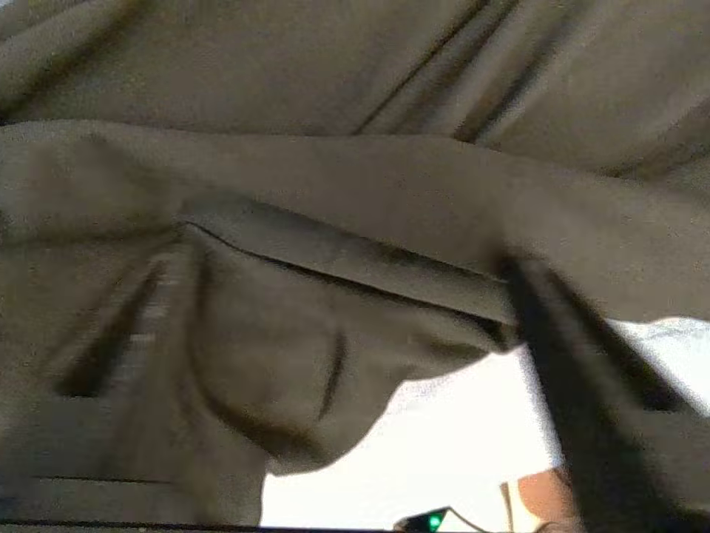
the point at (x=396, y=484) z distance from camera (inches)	8
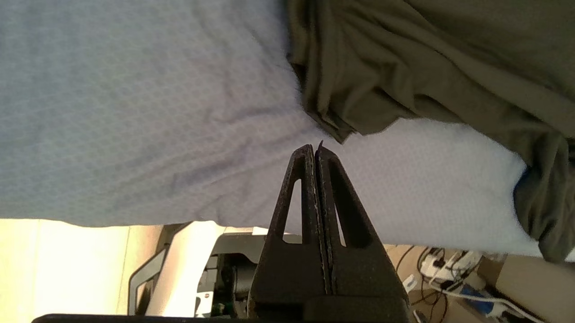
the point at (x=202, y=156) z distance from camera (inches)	9
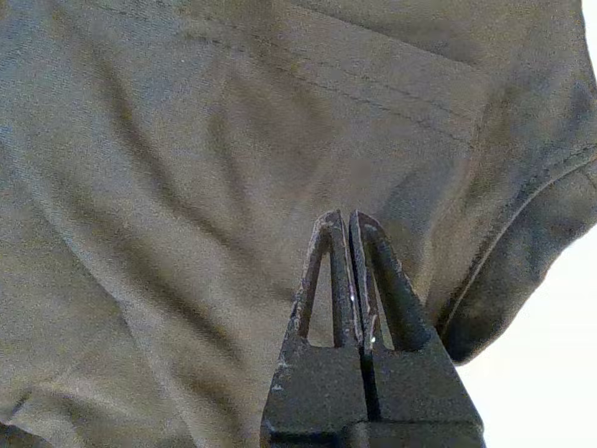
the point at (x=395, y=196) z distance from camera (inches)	5
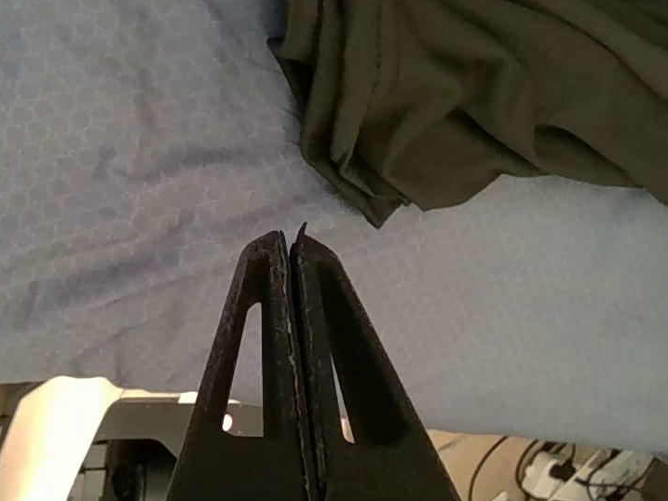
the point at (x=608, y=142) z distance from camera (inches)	12
